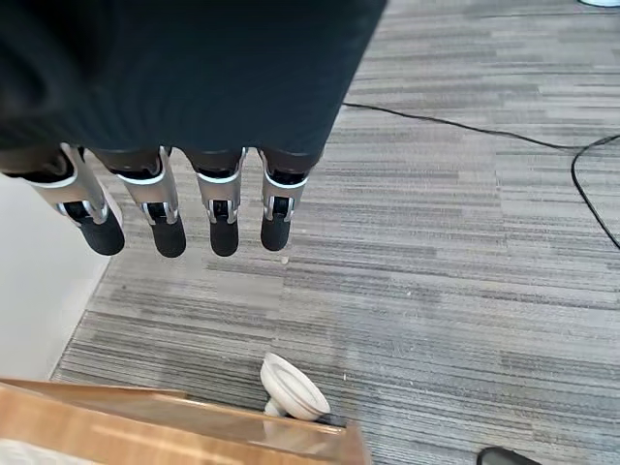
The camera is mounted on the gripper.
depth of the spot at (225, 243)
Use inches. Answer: Roughly 6.7 inches from the viewpoint.
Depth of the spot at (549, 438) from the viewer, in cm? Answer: I'd say 50.6 centimeters.
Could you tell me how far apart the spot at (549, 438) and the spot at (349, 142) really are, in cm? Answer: Straight line: 72.6 centimeters.
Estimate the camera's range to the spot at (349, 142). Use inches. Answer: About 31.9 inches.
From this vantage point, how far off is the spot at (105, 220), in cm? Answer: Looks like 13.5 centimeters.
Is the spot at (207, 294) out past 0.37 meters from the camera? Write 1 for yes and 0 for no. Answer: 1
